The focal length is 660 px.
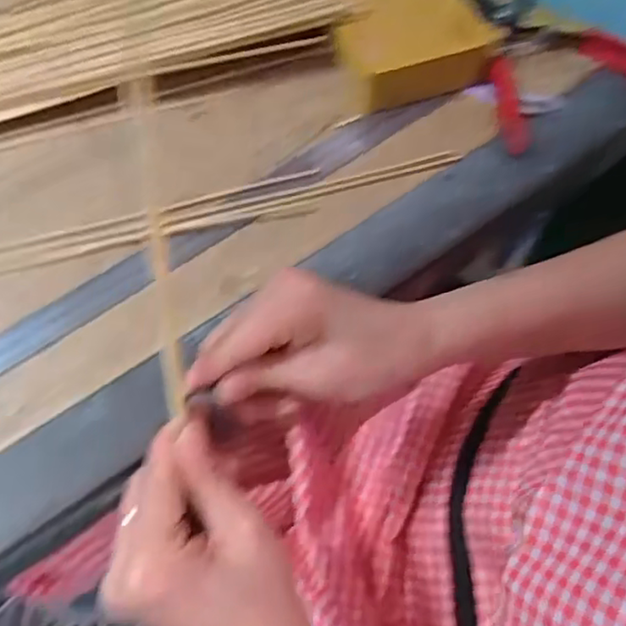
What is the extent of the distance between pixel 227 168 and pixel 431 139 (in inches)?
6.26

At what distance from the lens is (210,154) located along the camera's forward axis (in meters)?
0.523

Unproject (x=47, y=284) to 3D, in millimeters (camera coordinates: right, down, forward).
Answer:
(-184, -20, 458)

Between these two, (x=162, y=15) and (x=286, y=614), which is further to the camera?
(x=162, y=15)

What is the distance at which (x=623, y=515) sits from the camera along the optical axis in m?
0.271

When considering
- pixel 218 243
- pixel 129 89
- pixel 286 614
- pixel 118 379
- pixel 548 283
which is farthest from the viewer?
pixel 129 89

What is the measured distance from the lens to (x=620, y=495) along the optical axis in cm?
27.6

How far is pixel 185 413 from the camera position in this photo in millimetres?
304

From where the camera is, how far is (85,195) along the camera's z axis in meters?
0.497

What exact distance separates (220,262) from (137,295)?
61mm

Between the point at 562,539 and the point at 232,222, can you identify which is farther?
the point at 232,222

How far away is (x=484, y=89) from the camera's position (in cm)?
53.4

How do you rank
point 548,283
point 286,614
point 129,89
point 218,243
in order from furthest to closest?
point 129,89 > point 218,243 > point 548,283 > point 286,614

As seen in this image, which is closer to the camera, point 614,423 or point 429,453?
point 614,423

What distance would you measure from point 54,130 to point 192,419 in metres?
0.327

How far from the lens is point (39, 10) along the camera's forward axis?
1.838 feet

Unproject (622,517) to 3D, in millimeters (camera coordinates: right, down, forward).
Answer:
(128, 85, 271)

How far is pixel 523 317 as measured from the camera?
1.194 feet

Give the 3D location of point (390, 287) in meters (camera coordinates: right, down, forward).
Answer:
(0.053, -0.017, 0.452)

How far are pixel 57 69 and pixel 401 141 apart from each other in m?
0.273

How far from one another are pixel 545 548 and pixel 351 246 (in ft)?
0.780

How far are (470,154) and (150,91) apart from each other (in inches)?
10.02

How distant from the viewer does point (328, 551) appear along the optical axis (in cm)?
42.7
